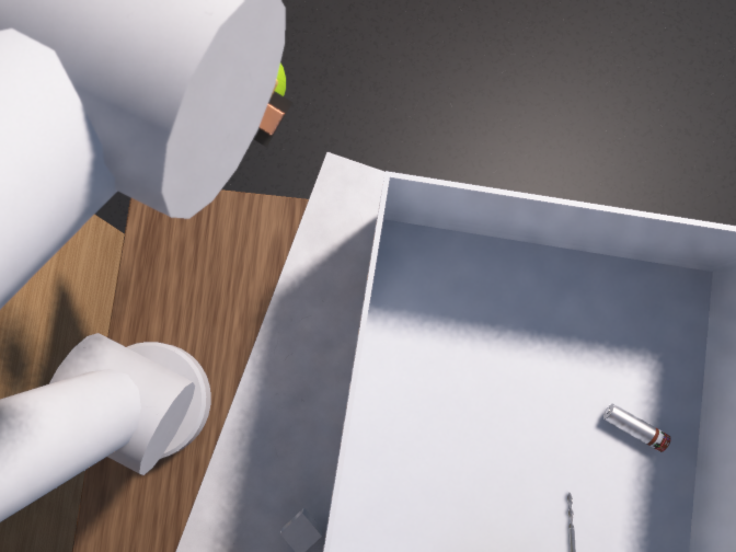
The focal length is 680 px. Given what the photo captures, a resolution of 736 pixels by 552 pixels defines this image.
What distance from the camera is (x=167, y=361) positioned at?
74.4cm

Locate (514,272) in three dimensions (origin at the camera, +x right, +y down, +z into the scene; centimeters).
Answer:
(17.0, -0.5, 80.2)

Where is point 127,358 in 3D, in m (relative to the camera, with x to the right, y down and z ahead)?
(-0.227, 0.078, 0.635)

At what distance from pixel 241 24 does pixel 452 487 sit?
629 mm

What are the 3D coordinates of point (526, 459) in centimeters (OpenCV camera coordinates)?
(17.7, 20.5, 77.0)

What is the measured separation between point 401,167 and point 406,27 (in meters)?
0.37

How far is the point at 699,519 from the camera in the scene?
750mm

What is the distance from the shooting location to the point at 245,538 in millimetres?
750

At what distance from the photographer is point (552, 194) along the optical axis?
5.572 ft

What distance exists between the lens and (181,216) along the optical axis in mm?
276

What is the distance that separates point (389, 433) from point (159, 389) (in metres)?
0.27

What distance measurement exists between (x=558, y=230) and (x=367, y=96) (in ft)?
3.56

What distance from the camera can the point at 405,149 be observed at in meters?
1.71

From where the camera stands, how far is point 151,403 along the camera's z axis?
1.999 feet

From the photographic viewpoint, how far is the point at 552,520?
76.0cm

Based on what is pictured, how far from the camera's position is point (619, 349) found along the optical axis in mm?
792
